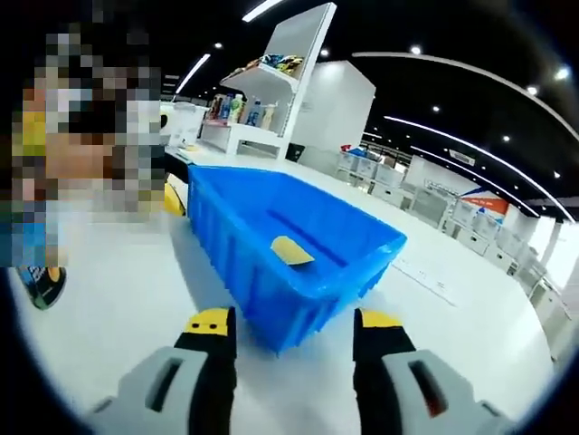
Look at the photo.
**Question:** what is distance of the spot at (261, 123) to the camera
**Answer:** Approximately 115.4cm.

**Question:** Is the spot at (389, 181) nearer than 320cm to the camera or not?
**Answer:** Yep

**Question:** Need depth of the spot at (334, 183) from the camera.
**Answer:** 88.3cm or so.

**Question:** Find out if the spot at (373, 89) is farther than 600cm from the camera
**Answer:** Nope

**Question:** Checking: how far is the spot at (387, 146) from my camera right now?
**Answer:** Estimated at 517.4cm.

